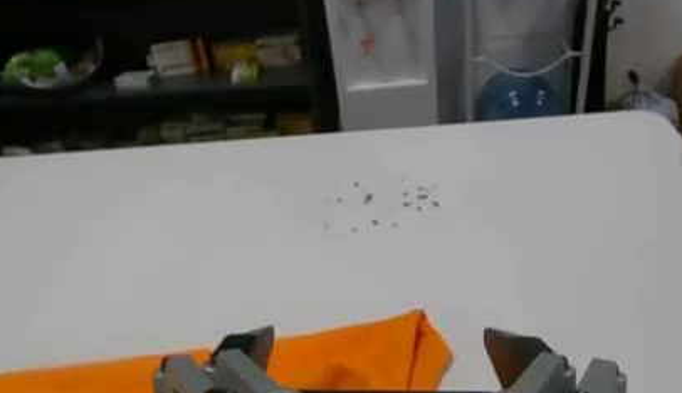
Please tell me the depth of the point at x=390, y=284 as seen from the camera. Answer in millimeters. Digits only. 458
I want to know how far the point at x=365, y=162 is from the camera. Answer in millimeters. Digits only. 626
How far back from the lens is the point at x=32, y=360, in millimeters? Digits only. 441
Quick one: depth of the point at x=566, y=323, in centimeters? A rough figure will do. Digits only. 40
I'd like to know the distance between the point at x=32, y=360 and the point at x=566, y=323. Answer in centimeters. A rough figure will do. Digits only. 42
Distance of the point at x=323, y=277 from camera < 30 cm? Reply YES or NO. NO
